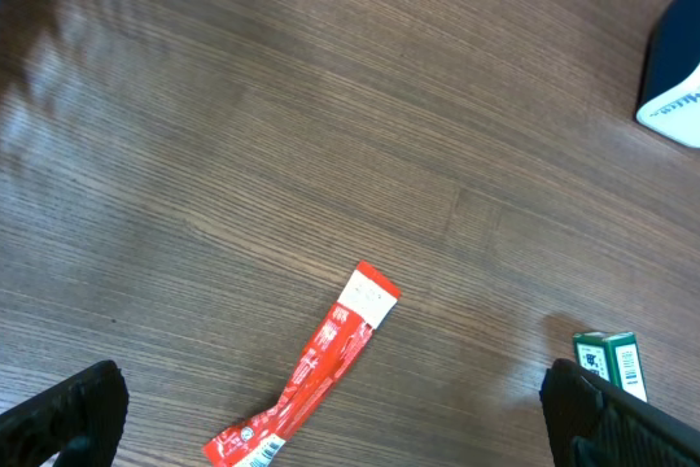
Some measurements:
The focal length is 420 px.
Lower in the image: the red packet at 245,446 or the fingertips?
The red packet at 245,446

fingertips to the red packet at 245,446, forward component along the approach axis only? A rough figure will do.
0.09 m

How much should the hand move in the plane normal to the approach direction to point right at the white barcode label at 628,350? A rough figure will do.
0.20 m right, 0.13 m down

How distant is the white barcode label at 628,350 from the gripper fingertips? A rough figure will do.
0.28 m

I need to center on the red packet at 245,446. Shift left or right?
Left

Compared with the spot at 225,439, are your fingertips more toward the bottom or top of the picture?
Top

